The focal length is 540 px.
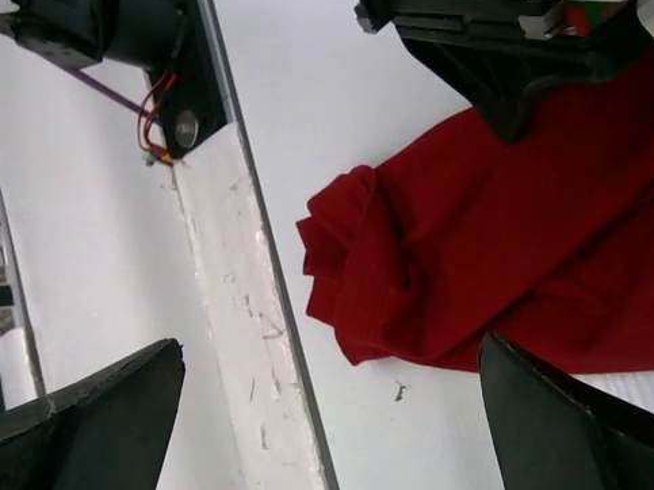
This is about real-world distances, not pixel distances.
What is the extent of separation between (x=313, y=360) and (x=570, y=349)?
17.7 centimetres

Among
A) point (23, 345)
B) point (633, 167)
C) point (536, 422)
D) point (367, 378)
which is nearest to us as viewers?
point (536, 422)

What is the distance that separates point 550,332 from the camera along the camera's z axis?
24.4cm

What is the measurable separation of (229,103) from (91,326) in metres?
0.323

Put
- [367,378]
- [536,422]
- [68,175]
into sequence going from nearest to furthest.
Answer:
[536,422], [367,378], [68,175]

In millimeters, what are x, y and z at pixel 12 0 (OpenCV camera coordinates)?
(-183, -142, 326)

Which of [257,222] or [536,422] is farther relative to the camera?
[257,222]

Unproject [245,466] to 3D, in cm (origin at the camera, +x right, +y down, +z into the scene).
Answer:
(-6.3, 17.2, 40.9)

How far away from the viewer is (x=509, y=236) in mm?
248

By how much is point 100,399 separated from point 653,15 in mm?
138

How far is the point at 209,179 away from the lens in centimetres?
43.4

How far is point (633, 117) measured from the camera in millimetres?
213

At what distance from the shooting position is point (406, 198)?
27.6 centimetres

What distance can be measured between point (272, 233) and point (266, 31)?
0.468ft

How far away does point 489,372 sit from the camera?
0.136 m

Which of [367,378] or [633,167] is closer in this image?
[633,167]

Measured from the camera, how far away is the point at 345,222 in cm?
28.9

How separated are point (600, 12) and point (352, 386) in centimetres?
26.3

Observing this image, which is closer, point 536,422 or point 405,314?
point 536,422

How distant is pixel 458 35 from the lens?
17.6cm

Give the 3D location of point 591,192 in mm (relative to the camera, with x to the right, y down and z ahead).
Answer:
(113, -22, 224)

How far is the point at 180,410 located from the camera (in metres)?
0.483

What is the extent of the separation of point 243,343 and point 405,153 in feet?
0.675
